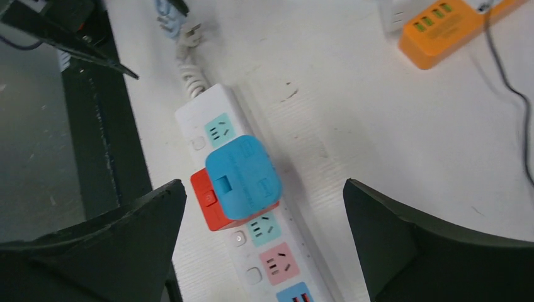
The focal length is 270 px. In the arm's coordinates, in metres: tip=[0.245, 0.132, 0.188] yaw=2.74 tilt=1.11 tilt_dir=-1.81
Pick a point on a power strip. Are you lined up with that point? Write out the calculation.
Power strip: at (279, 275)
Spot straight below the gripper: (313, 197)
Offset right in the image ≈ -0.034 m
Offset up in the image ≈ -0.079 m
Image right, in the arm's axes = (cos(yaw), sin(yaw)) = (cos(2.74), sin(2.74)) = (-0.920, 0.391)
Image up, in the arm's axes = (-sin(yaw), cos(yaw)) = (-0.391, -0.920)
Move = offset right · image right + offset up · image up = -0.034 · (-0.920, 0.391) + (-0.079) · (-0.391, -0.920) = (0.062, 0.059) m
Target = tip + move = (0.245, 0.132) + (0.062, 0.059) = (0.307, 0.191) m
Length of the move = √(0.062² + 0.059²) = 0.086 m
Lined up (within 0.02 m)? 0.086 ≥ 0.02, so no
